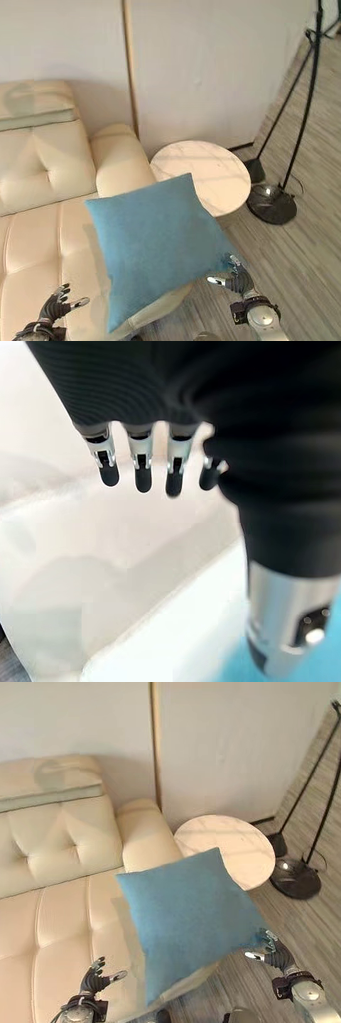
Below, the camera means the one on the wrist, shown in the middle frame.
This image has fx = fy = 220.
pixel (274, 565) z-depth ... 6.8 centimeters
depth of pixel (332, 356) ... 4.1 centimeters
camera range to pixel (299, 550) ... 6.2 centimeters
pixel (258, 515) / pixel (299, 550) distance ... 1.5 centimeters
pixel (276, 595) z distance from camera ... 7.3 centimeters
